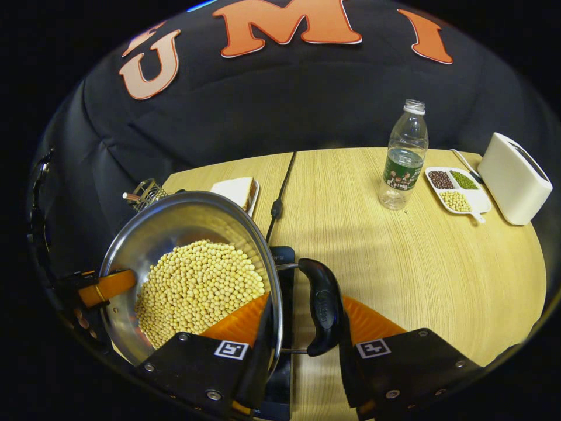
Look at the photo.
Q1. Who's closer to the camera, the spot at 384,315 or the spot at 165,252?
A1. the spot at 384,315

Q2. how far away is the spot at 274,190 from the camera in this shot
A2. approximately 41.0 centimeters

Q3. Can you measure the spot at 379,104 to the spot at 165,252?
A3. approximately 61.4 centimeters

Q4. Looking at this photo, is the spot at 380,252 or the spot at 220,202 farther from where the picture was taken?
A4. the spot at 380,252

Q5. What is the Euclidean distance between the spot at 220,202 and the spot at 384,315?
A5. approximately 26.8 centimeters

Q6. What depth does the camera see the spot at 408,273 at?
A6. approximately 21.8 centimeters

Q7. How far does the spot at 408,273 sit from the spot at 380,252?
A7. approximately 6.3 centimeters

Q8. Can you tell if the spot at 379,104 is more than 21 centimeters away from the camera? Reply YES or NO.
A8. YES

